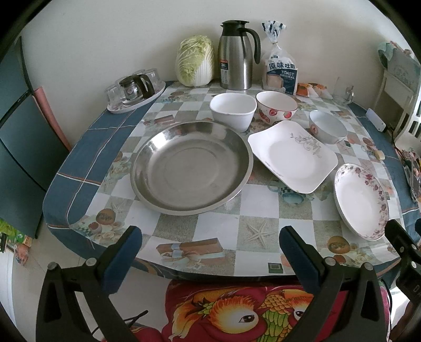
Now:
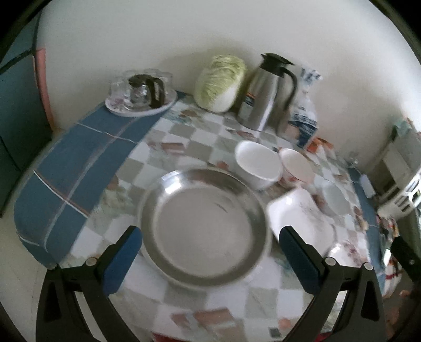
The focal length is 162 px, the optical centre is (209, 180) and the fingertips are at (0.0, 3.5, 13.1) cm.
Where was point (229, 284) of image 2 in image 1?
[212, 208]
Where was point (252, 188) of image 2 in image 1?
[235, 129]
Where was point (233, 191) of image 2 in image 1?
[213, 133]
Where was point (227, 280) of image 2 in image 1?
[212, 205]
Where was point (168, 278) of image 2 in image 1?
[160, 211]
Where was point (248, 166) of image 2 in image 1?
[223, 109]
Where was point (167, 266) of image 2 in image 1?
[160, 204]
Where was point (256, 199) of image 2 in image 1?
[236, 133]
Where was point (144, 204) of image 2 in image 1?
[136, 162]
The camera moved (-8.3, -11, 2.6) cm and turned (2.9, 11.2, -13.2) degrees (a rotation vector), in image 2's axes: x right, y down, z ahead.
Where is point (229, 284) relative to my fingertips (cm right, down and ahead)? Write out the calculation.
Match in image 1: (212, 208)
Lens distortion: too large to triangulate
Depth by eye: about 20.7 cm
Right of the camera: about 2.9 cm
Down from the camera: about 15.7 cm
Offset = (right, down, depth) - fingertips = (2.9, 15.7, 20.7) - (0.0, 3.5, 13.1) = (2.9, 12.2, 7.6) cm
If I closed now, would that point be between the fingertips? no
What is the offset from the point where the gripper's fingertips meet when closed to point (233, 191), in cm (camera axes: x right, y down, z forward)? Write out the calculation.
Match in image 1: (213, 133)
Lens distortion: small
Corrected for the turn = (213, 133) rotated by (-2.9, -11.2, 13.2) degrees = (191, 140)
Shift in y = 140 - 191 = -51 px
Pixels from centre = 140 - 180 = -40 px
Depth = (focal length * move down - pixels from centre * move ahead) / shift = (162 * (-11) - (-40) * 2.6) / (-51) = (-1782 - (-104)) / (-51) = -1678 / (-51) = 32.9 cm
Right of the camera = (x - centre x) * depth / focal length = (233 - 209) * 32.9 / 162 = 4.9 cm
Down from the camera = (y - centre y) * depth / focal length = (191 - 180) * 32.9 / 162 = 2.2 cm
Offset = (right, down, depth) - fingertips = (4.9, 2.2, 32.9) - (0.0, 3.5, 13.1) = (4.9, -1.3, 19.8) cm
If I closed now, would that point be between the fingertips? no
